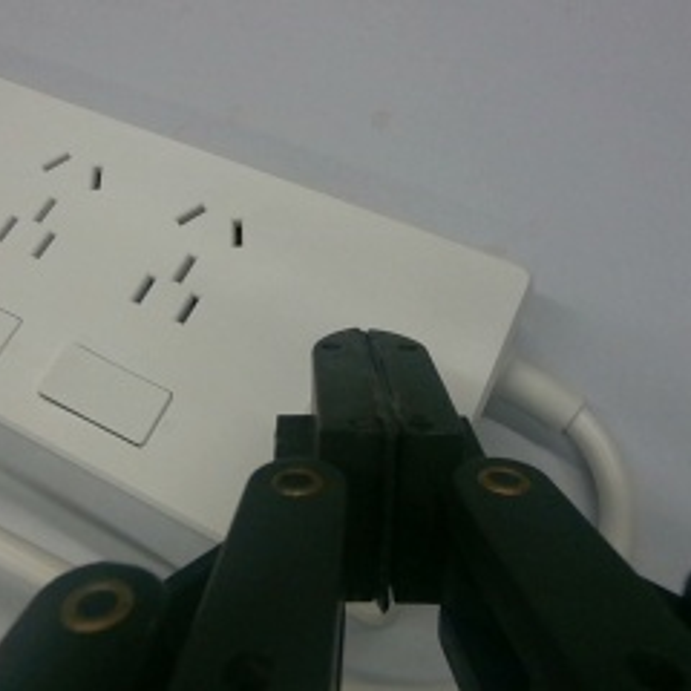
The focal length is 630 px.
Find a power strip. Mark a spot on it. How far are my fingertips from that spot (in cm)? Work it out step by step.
Where the fingertips would meet: at (359, 381), depth ≈ 11.2 cm
Power strip: at (76, 286), depth ≈ 15.4 cm
Forward = object depth − fingertip depth = 15.4 − 11.2 = 4.2 cm
Right of the fingertips ≈ -6.6 cm
Down from the fingertips ≈ -2.1 cm
Total distance = √(forward² + right² + down²) = √(4.2² + (-6.6)² + (-2.1)²) = 8.1 cm
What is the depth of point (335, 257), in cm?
15.2
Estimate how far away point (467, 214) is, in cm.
18.4
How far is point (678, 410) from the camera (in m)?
0.16
